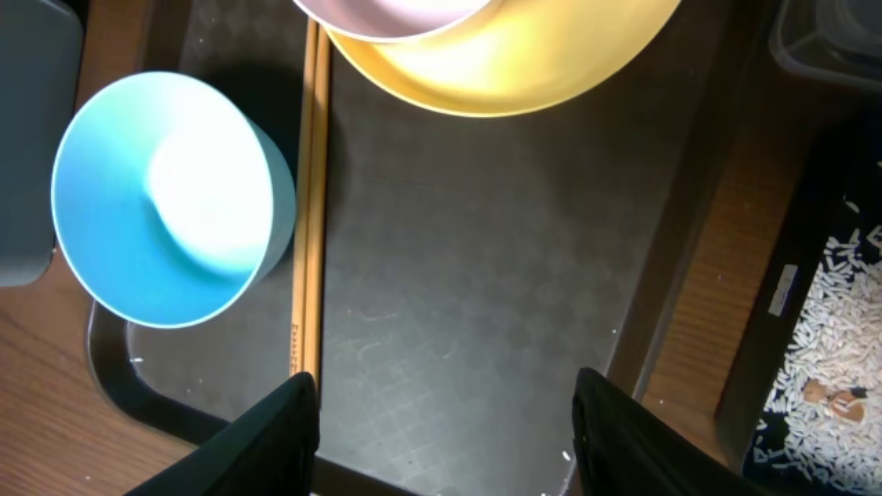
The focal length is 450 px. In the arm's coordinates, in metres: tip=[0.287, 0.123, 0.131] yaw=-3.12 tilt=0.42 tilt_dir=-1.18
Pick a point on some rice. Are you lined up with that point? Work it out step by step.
Rice: pixel (831, 449)
Where the gripper would land: (481, 304)
Gap right in the picture ≈ 0.166 m
Gap up in the picture ≈ -0.064 m
Picture right, in the arm's axes = (cos(yaw), sin(yaw)) = (cos(-3.12), sin(-3.12)) = (-1.000, -0.022)
Picture up, in the arm's axes = (-sin(yaw), cos(yaw)) = (0.022, -1.000)
Move = gap right × picture right + gap up × picture up = 0.166 × (-1.000, -0.022) + (-0.064) × (0.022, -1.000) = (-0.167, 0.060) m
New position = tip + move = (0.287, 0.123) + (-0.167, 0.060) = (0.120, 0.183) m
Length of the move = √((-0.167)² + 0.060²) = 0.177 m
Lined up (within 0.02 m)? 0.177 ≥ 0.02, so no
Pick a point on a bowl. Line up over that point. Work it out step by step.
Bowl: pixel (172, 185)
Where the gripper would land: (481, 304)
Gap right in the picture ≈ -0.177 m
Gap up in the picture ≈ 0.064 m
Picture right, in the arm's axes = (cos(yaw), sin(yaw)) = (cos(-3.12), sin(-3.12)) = (-1.000, -0.022)
Picture up, in the arm's axes = (-sin(yaw), cos(yaw)) = (0.022, -1.000)
Move = gap right × picture right + gap up × picture up = -0.177 × (-1.000, -0.022) + 0.064 × (0.022, -1.000) = (0.178, -0.060) m
New position = tip + move = (0.287, 0.123) + (0.178, -0.060) = (0.465, 0.063) m
Length of the move = √(0.178² + (-0.060)²) = 0.188 m
Lined up to begin with (within 0.02 m)? 0.188 ≥ 0.02, so no
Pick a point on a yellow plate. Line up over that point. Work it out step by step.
Yellow plate: pixel (503, 68)
Where the gripper would land: (481, 304)
Gap right in the picture ≈ 0.011 m
Gap up in the picture ≈ 0.119 m
Picture right, in the arm's axes = (cos(yaw), sin(yaw)) = (cos(-3.12), sin(-3.12)) = (-1.000, -0.022)
Picture up, in the arm's axes = (-sin(yaw), cos(yaw)) = (0.022, -1.000)
Move = gap right × picture right + gap up × picture up = 0.011 × (-1.000, -0.022) + 0.119 × (0.022, -1.000) = (-0.008, -0.119) m
New position = tip + move = (0.287, 0.123) + (-0.008, -0.119) = (0.279, 0.004) m
Length of the move = √((-0.008)² + (-0.119)²) = 0.119 m
Lined up to begin with (within 0.02 m)? 0.119 ≥ 0.02, so no
